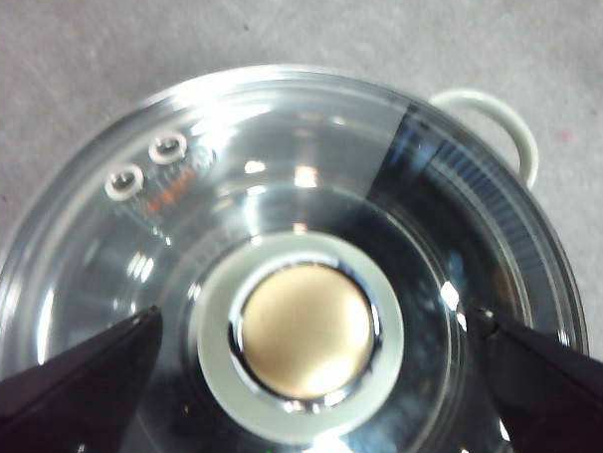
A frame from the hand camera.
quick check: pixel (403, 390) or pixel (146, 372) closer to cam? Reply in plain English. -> Pixel (146, 372) is closer.
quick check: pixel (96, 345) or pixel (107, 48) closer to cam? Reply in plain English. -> Pixel (96, 345) is closer.
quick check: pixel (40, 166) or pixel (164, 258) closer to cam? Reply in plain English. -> Pixel (164, 258) is closer.
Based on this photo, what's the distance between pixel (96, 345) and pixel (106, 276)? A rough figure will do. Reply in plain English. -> 13 cm
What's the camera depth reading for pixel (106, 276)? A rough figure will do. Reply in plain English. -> 22 cm.
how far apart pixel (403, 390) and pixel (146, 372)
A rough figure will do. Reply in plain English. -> Just about 20 cm.
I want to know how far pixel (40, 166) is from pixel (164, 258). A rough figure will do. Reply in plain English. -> It's about 17 cm.
